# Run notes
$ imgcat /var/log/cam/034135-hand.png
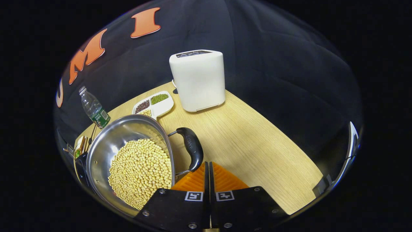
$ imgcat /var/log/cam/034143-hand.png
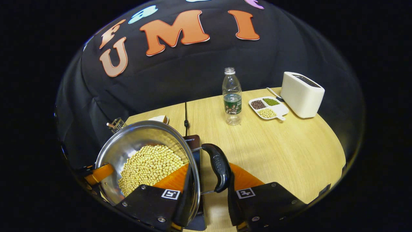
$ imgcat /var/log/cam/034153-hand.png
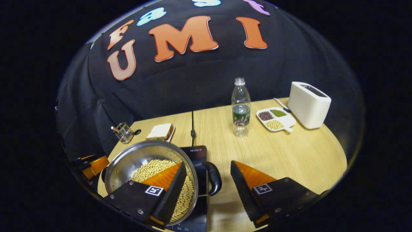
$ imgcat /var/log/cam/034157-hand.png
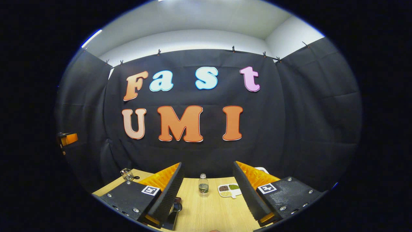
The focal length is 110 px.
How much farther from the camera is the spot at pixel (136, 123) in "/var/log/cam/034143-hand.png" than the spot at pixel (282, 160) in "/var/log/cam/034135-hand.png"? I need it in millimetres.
67

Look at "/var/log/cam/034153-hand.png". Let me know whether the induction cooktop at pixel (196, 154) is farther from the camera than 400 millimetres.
Nope

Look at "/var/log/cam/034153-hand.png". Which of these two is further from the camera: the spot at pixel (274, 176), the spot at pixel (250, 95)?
spot at pixel (250, 95)

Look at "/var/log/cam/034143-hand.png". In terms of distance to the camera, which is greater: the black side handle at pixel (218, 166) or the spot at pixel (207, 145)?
spot at pixel (207, 145)

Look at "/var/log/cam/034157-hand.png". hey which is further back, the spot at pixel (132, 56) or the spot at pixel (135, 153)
spot at pixel (132, 56)

